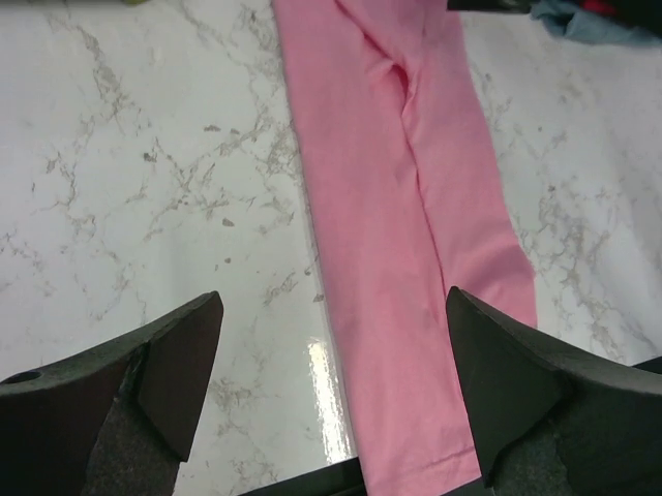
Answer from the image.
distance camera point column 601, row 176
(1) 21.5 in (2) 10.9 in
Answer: (1) 21.5 in
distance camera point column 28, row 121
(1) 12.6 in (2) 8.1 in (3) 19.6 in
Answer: (1) 12.6 in
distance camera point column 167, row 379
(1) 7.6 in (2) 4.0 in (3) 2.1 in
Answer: (2) 4.0 in
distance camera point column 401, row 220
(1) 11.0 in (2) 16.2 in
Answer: (2) 16.2 in
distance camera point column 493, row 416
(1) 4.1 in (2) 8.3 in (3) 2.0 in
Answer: (1) 4.1 in
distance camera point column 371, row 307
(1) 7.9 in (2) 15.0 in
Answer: (2) 15.0 in
